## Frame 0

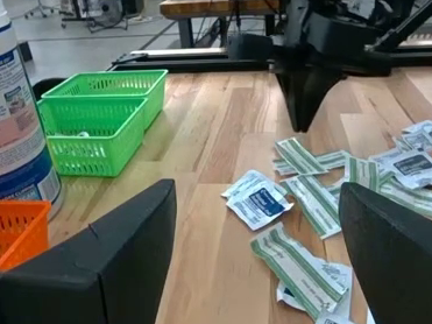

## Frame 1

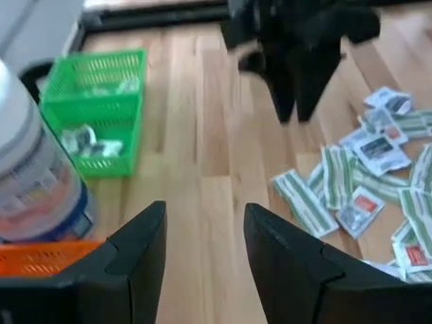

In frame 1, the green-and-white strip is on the right.
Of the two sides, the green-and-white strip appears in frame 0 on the right.
